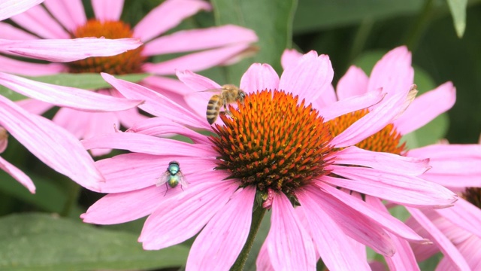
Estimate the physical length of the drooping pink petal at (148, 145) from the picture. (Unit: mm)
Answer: About 36 mm
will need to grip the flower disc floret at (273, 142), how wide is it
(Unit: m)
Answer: About 0.034 m
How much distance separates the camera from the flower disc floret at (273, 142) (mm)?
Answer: About 322 mm
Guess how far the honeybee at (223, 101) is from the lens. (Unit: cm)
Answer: About 32.9 cm
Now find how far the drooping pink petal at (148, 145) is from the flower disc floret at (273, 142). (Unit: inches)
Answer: About 1.5 in
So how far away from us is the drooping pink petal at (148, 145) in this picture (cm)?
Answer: About 30.5 cm
